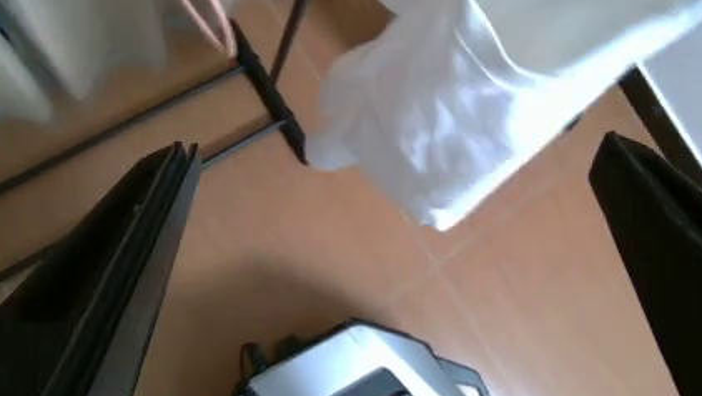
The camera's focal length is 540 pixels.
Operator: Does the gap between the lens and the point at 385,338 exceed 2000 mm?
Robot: No
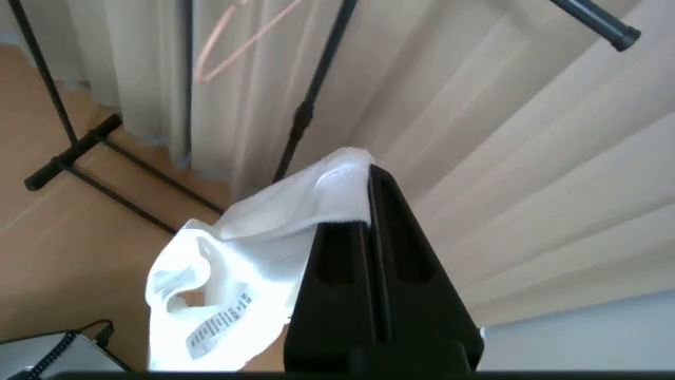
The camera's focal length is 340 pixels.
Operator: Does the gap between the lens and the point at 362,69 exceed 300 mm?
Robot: Yes
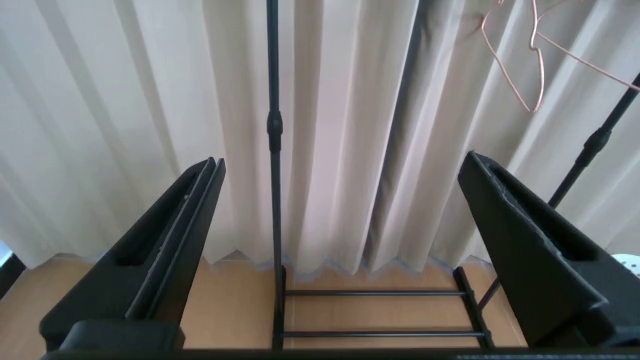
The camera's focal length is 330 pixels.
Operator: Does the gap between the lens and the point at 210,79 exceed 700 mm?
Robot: Yes
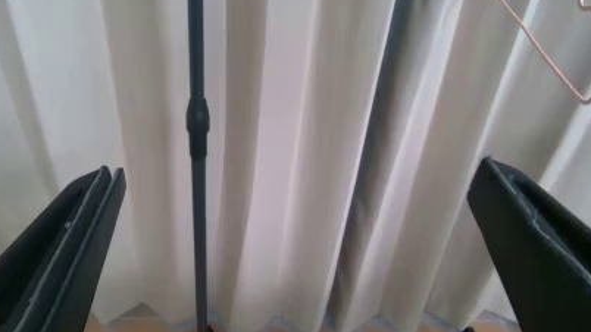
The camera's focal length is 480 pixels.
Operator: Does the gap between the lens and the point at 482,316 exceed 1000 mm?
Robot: Yes
